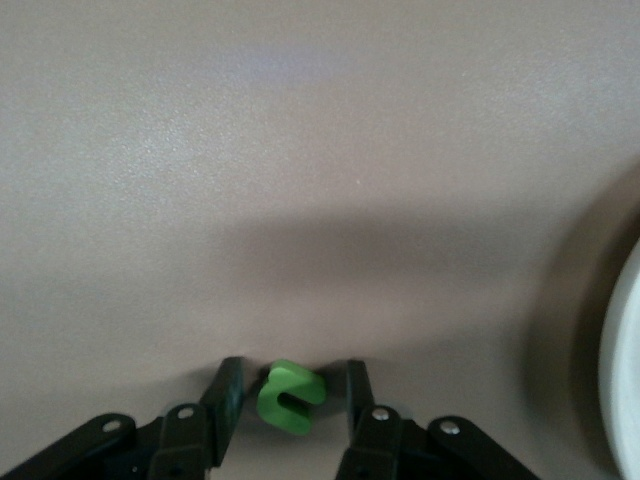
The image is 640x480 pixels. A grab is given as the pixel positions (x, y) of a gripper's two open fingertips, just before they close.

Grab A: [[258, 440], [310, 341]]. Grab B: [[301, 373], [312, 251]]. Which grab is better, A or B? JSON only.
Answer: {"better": "A", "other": "finger_hits_object"}

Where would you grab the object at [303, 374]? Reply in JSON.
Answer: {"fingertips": [[236, 370], [341, 416]]}

